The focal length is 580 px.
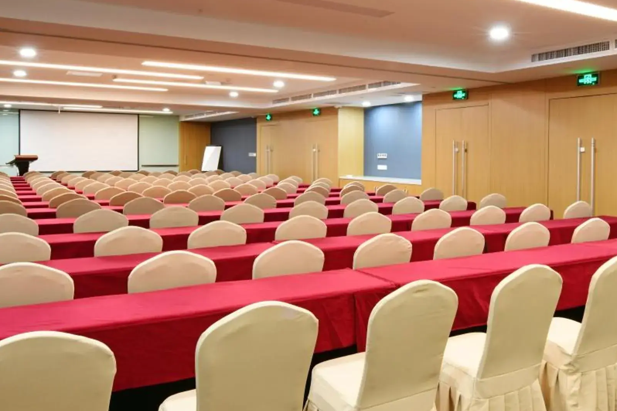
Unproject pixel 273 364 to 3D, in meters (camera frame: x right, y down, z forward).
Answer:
(-0.12, 0.61, 2.32)

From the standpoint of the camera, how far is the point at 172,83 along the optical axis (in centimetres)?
1336

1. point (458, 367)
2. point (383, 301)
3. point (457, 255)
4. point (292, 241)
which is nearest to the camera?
point (383, 301)

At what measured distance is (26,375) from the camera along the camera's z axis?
199cm

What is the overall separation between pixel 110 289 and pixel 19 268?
3.54ft

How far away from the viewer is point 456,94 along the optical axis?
11.0 meters

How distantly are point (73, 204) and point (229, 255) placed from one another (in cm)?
369

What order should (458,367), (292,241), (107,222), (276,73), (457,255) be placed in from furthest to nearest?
(276,73), (107,222), (457,255), (292,241), (458,367)

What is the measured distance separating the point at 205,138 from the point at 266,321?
23720 millimetres

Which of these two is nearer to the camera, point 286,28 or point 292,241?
point 292,241

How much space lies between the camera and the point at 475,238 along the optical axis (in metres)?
5.04

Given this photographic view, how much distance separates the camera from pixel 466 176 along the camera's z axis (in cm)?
1132

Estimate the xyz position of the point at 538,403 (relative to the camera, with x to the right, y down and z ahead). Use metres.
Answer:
(1.25, 1.08, 3.05)

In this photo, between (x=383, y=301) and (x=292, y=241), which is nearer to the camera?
(x=383, y=301)

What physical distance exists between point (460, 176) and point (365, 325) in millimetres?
8713

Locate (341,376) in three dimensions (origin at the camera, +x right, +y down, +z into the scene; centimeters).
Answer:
(17, 84, 293)

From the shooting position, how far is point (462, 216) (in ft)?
24.1

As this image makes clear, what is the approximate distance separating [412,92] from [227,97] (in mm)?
6095

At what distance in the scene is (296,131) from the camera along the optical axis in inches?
707

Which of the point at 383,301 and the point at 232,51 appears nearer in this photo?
the point at 383,301

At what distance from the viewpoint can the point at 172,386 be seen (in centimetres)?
367

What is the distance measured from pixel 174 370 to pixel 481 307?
1.84m

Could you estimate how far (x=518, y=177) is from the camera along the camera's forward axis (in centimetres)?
1000
